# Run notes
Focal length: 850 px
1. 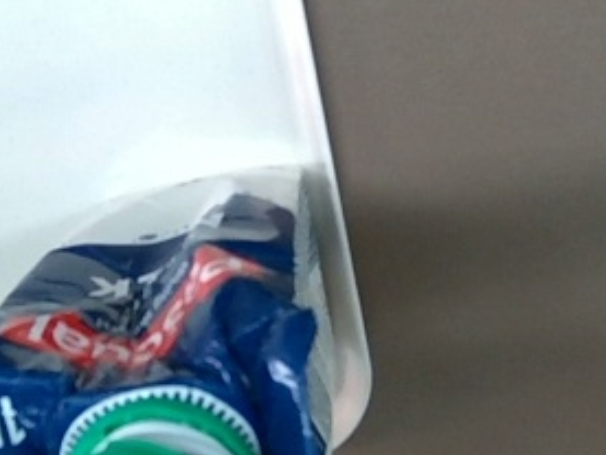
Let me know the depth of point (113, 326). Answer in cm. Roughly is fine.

15cm.

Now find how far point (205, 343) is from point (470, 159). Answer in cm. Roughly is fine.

20cm.

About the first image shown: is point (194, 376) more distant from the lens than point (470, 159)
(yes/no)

No.

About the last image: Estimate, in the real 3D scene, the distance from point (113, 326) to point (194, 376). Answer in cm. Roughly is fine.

3cm.

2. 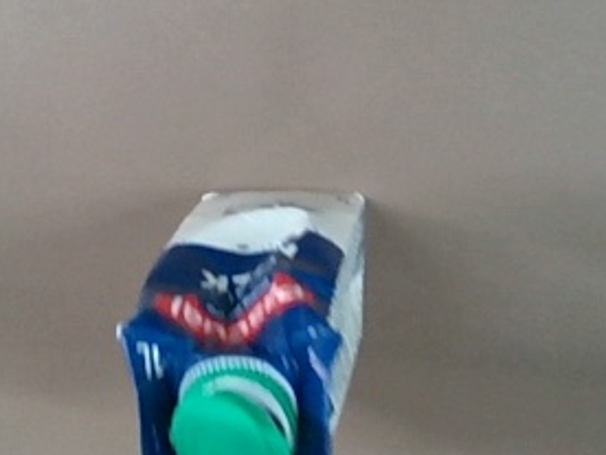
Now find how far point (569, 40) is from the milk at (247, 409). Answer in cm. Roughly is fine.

24cm.

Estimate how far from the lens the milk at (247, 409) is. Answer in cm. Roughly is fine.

20cm.

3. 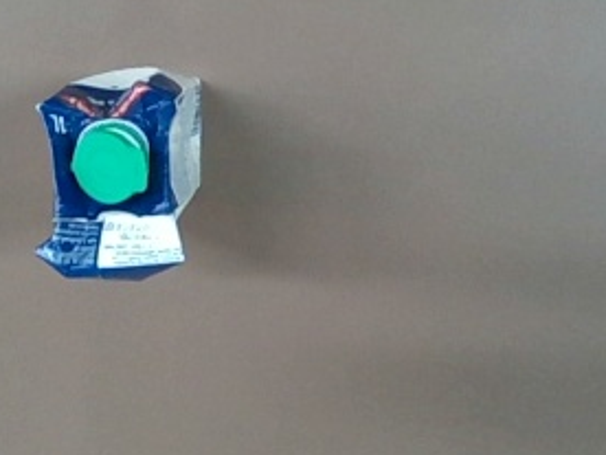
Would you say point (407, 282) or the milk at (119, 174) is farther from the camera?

Point (407, 282).

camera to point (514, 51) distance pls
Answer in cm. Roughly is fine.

54cm.

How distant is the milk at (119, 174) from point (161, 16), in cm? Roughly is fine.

21cm.

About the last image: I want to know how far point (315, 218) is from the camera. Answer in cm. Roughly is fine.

56cm.

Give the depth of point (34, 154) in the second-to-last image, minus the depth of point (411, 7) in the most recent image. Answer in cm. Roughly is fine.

-13cm.

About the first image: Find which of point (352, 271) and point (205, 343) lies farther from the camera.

Point (352, 271).

